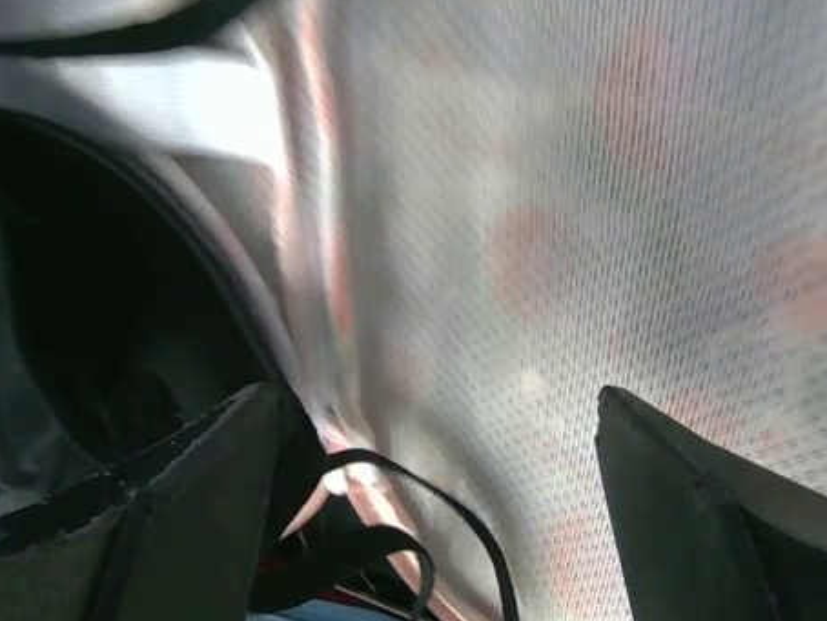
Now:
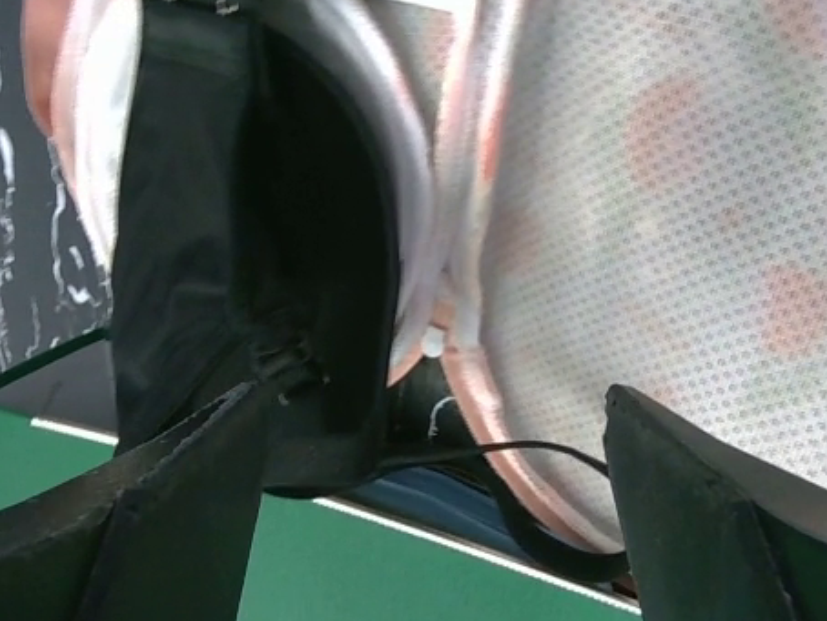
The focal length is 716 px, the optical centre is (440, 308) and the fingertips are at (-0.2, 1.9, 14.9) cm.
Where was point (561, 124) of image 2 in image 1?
[415, 260]
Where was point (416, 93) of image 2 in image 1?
[250, 247]
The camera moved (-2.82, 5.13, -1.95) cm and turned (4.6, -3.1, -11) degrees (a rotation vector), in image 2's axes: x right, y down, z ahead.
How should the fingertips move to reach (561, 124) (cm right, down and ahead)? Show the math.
Match in image 1: (415, 260)
Lens distortion: small
With the camera's turn undone = (415, 260) rotated by (-4.6, 3.1, 11) degrees = (458, 317)
Disparity in y = 317 - 124 = 193 px
Pixels from centre = 317 - 308 = 9 px
Depth = (focal length × move down - pixels from centre × move ahead) / disparity = (716 × 5.13 - 9 × (-1.95)) / 193 = (3673.08 - (-17.55)) / 193 = 3690.63 / 193 = 19.1 cm
Right of the camera = (x - centre x) × depth / focal length = (561 - 440) × 19.1 / 716 = 3.2 cm
Down from the camera = (y - centre y) × depth / focal length = (124 - 308) × 19.1 / 716 = -4.9 cm
From the fingertips = (right, down, depth) - fingertips = (3.2, -4.9, 19.1) - (-0.2, 1.9, 14.9) = (3.4, -6.8, 4.2) cm
Between the fingers? no
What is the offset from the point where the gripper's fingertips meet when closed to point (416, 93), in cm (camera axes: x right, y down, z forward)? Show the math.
Match in image 1: (250, 247)
Lens distortion: small
With the camera's turn undone = (250, 247) rotated by (-4.6, 3.1, 11) degrees = (301, 274)
Disparity in y = 274 - 93 = 181 px
Pixels from centre = 274 - 308 = -34 px
Depth = (focal length × move down - pixels from centre × move ahead) / disparity = (716 × 5.13 - (-34) × (-1.95)) / 181 = (3673.08 - 66.3) / 181 = 3606.78 / 181 = 19.9 cm
Right of the camera = (x - centre x) × depth / focal length = (416 - 440) × 19.9 / 716 = -0.7 cm
Down from the camera = (y - centre y) × depth / focal length = (93 - 308) × 19.9 / 716 = -6.0 cm
From the fingertips = (right, down, depth) - fingertips = (-0.7, -6.0, 19.9) - (-0.2, 1.9, 14.9) = (-0.5, -7.9, 5.0) cm
Between the fingers? no
